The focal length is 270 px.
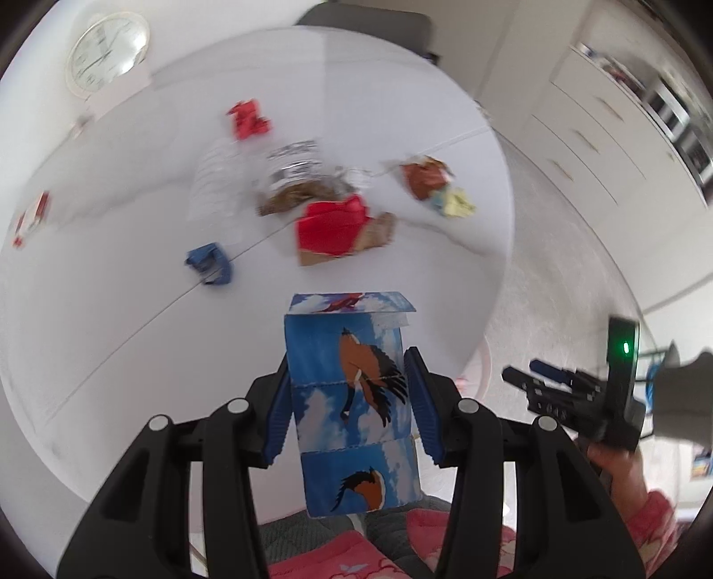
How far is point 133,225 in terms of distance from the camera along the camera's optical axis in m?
0.271

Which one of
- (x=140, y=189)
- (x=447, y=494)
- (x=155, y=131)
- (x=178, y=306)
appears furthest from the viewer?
(x=447, y=494)

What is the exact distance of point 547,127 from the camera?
115.4cm

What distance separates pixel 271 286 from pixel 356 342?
0.568 feet

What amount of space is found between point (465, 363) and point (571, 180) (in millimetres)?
1824

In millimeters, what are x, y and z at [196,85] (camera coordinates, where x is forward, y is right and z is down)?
(400, -337, -445)

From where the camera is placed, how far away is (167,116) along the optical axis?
0.358 m

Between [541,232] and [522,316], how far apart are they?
566 mm

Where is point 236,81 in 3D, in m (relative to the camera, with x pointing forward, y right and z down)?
(0.399, -0.233, -0.423)

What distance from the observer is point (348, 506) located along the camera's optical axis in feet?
0.263

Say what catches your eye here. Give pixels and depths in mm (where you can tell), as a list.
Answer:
- blue scrap (210,262): 243 mm
- white table (111,335)
- yellow-brown wad (439,187): 310 mm
- clear bottle (213,187)
- red crumple (247,120): 296 mm

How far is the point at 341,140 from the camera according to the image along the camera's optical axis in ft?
1.102

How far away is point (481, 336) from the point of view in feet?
0.839

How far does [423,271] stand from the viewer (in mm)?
275

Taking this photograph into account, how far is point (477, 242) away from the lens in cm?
29.4

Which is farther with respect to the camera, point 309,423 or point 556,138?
point 556,138

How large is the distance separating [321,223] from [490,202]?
0.752 feet

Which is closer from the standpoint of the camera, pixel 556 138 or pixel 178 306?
pixel 178 306
